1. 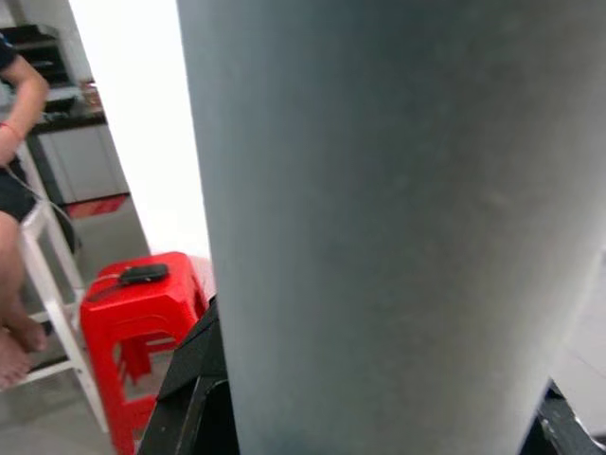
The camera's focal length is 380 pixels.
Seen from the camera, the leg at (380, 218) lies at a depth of 4.4 centimeters.
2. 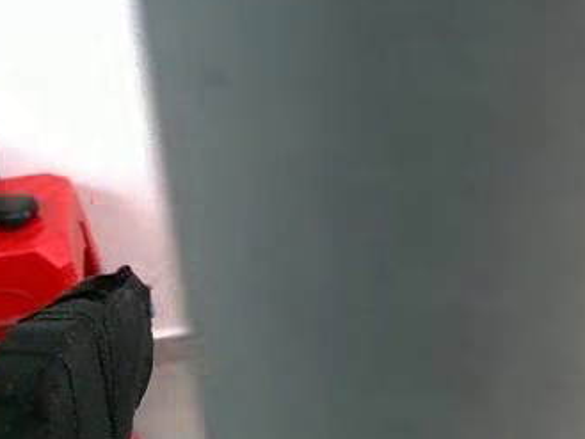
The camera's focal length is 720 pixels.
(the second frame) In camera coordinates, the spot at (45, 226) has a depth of 102.7 centimeters.
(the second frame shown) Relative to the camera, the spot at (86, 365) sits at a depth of 8.1 centimeters.
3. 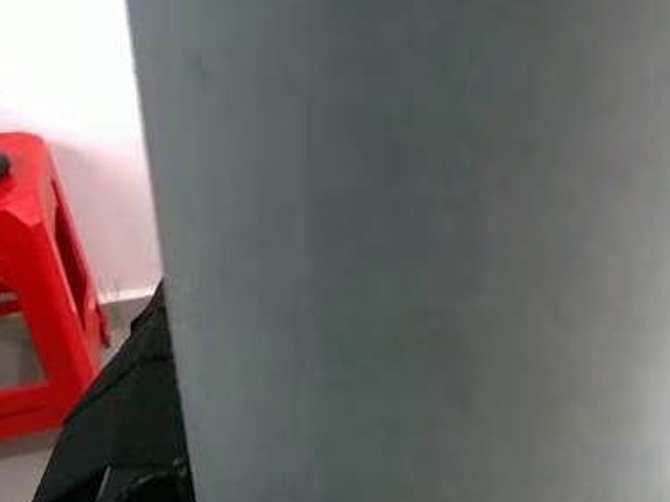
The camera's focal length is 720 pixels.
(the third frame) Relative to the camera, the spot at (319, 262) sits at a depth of 5.1 centimeters.
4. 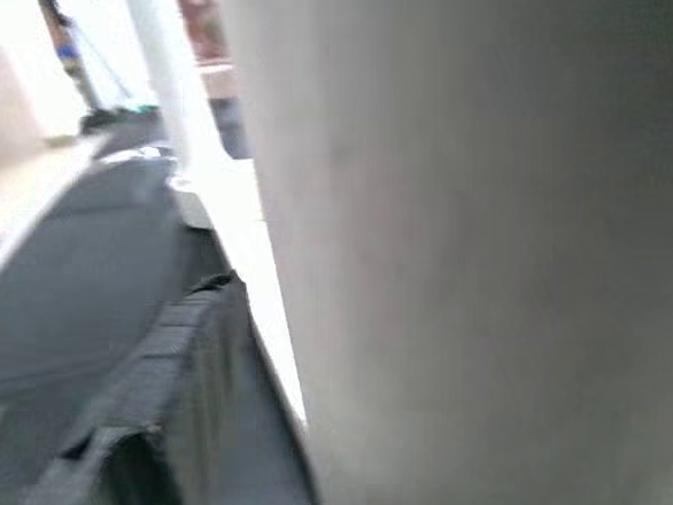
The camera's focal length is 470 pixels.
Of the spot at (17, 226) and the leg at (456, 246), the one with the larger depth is the spot at (17, 226).
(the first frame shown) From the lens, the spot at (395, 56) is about 3.8 centimeters away.
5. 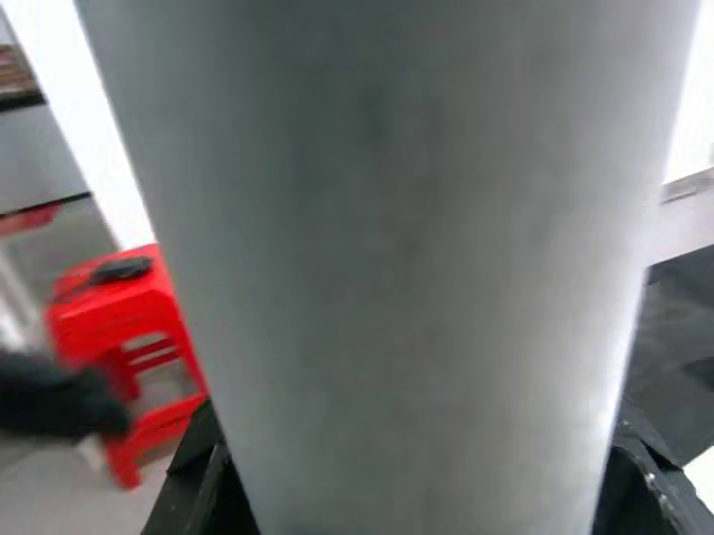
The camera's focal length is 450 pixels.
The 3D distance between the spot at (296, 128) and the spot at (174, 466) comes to 5.1 centimeters.
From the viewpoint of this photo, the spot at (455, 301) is 4.5 centimeters away.
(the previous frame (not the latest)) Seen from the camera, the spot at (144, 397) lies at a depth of 6.4 centimeters.
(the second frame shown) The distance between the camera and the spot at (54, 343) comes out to 7.8 centimeters.
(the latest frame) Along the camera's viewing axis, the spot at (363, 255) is 4.4 centimeters out.
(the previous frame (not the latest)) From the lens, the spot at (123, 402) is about 6.3 centimeters away.
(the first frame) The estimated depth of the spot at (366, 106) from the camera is 4.0 centimeters.
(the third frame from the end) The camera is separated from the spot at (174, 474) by 6.2 centimeters.
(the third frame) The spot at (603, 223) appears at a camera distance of 4.9 centimeters.
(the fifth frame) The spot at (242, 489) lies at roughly 6.4 centimeters from the camera.
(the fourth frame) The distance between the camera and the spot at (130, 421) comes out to 6.0 centimeters.
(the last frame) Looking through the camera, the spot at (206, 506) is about 5.9 centimeters away.
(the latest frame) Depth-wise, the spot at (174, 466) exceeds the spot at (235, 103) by 2.3 centimeters.
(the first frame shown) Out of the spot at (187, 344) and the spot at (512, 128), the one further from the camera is the spot at (187, 344).
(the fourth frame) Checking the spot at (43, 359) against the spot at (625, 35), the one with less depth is the spot at (625, 35).
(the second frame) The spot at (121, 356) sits 9.3 centimeters from the camera.
